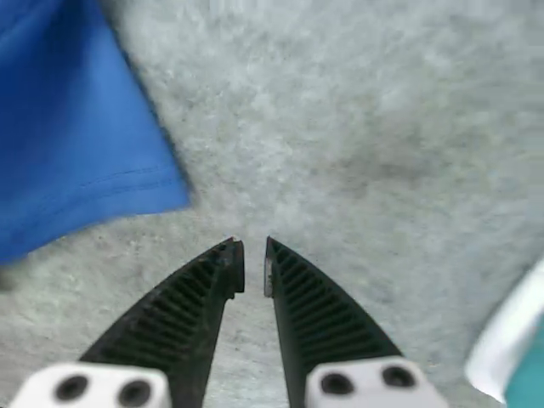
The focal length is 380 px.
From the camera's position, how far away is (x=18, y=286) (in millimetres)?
187

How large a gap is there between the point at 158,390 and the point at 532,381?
0.143m

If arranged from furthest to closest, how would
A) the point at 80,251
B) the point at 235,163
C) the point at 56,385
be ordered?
1. the point at 80,251
2. the point at 235,163
3. the point at 56,385

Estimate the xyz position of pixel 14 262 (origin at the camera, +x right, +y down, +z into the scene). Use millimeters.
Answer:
(-116, 29, 178)

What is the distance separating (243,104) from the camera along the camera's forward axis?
13.0 cm

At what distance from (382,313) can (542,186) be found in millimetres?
86

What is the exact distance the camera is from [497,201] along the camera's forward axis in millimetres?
146

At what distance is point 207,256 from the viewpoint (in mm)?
122

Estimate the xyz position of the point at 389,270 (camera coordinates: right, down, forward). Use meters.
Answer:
(0.053, 0.031, 0.168)

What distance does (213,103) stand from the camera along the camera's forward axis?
5.14 inches

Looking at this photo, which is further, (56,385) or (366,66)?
(366,66)

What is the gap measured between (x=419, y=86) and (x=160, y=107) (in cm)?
8.6

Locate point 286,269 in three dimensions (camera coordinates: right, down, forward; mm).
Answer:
(6, 22, 119)

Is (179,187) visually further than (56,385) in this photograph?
Yes

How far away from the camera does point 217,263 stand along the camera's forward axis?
0.120 m

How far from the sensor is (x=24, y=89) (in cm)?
12.7

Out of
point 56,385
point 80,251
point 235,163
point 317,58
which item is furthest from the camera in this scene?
point 80,251

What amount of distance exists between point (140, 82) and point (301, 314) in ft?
0.293

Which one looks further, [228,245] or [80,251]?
[80,251]

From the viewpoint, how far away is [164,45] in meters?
0.121

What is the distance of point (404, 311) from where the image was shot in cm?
18.3

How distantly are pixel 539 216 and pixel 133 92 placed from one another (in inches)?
6.14

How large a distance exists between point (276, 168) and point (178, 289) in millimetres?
59
